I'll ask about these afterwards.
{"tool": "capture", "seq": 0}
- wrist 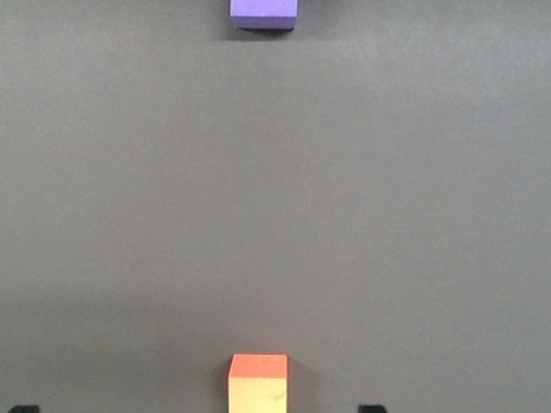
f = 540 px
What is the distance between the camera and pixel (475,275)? about 58.7 cm
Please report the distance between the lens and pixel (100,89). about 56.9 cm
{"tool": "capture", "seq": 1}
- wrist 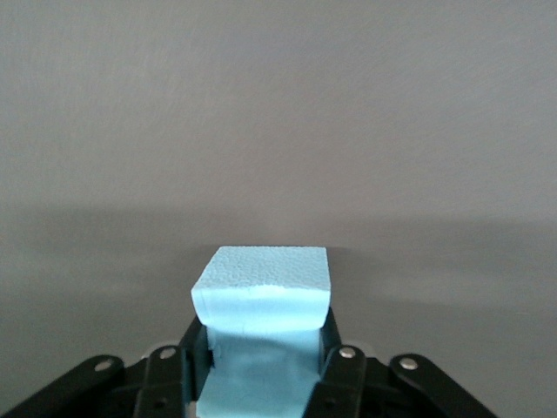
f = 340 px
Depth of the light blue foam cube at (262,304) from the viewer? about 13.5 cm
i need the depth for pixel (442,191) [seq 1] about 19.7 cm
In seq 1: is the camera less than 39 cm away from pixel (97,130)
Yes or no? yes
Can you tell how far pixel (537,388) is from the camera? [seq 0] about 60.2 cm
